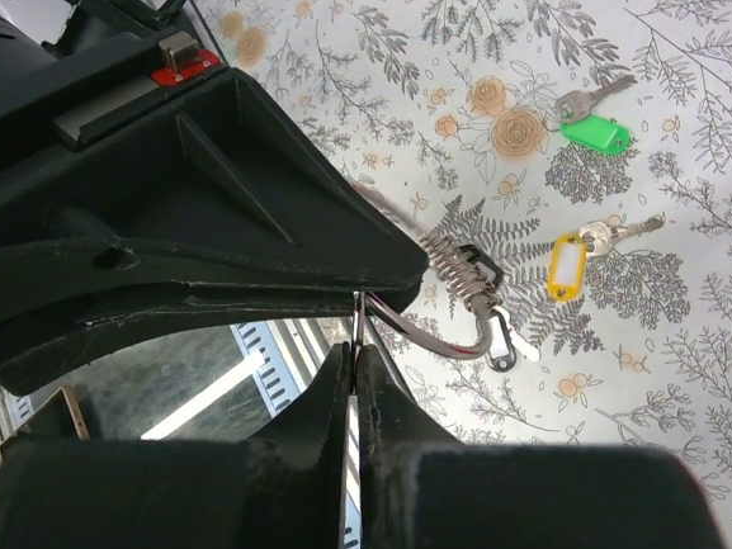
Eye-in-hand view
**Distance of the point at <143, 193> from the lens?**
Estimated at 0.135 m.

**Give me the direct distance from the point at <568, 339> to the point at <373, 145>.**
Straight line: 0.226 m.

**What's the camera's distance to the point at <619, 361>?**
Looks like 0.340 m.

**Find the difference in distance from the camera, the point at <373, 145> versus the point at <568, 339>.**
Looks like 0.080 m.

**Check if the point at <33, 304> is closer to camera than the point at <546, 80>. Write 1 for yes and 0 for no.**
1

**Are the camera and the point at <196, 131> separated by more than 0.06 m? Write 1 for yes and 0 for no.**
1

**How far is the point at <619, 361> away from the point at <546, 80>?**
Close to 0.213 m.

